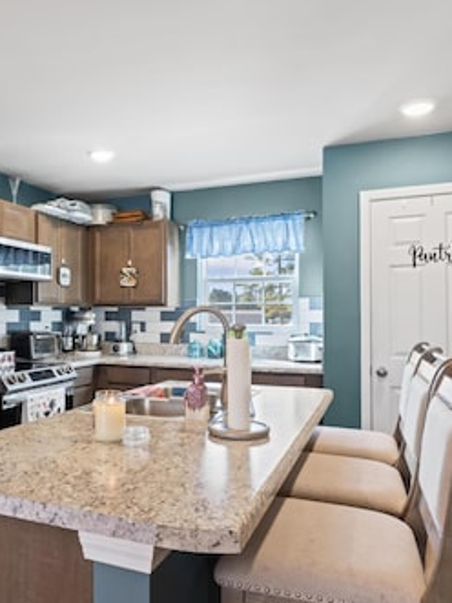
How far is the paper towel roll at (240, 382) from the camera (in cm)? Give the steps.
Endpoints: (238, 336), (238, 431)
Physical size ~ 27.8 cm
Size in the image = 431 - 336 = 95 px
Focal length ~ 520 px
Distance from the camera = focal length * physical size / size in the image = 520 * 27.8 / 95 = 152.2 cm
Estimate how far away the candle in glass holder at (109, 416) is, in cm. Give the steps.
Endpoints: (109, 390), (109, 442)
Physical size ~ 15.1 cm
Size in the image = 442 - 390 = 52 px
Distance from the camera = focal length * physical size / size in the image = 520 * 15.1 / 52 = 151.0 cm
